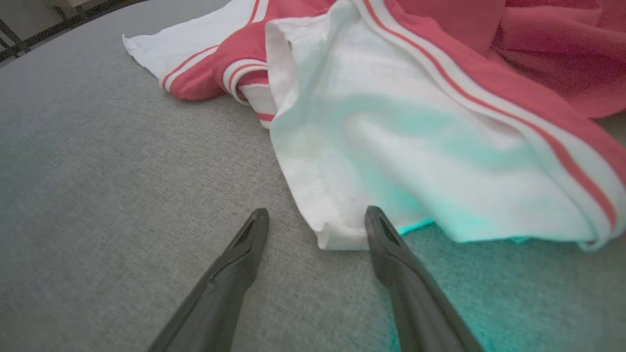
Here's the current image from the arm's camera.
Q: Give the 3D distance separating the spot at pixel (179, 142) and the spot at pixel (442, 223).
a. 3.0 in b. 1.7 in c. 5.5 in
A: c.
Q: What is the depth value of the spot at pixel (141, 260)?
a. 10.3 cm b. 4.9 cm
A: a.
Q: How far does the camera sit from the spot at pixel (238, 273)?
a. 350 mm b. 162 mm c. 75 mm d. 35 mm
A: c.
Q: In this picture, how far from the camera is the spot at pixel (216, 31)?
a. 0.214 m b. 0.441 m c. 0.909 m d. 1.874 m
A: a.
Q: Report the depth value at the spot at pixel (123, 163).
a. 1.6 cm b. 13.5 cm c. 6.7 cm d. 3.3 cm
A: b.
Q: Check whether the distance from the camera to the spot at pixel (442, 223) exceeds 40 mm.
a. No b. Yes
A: b.
